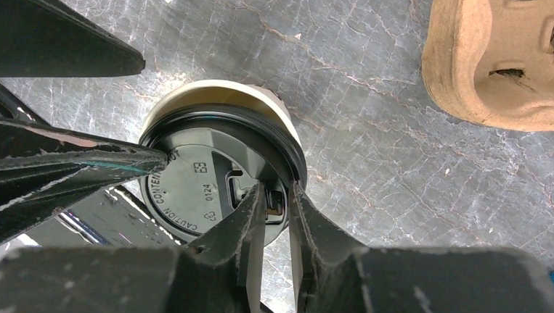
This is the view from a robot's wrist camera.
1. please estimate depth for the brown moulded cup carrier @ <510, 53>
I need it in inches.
7.7
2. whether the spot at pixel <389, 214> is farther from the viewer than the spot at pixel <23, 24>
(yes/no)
Yes
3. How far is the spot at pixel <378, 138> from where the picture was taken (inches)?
10.3
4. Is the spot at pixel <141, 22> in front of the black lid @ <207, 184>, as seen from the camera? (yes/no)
No
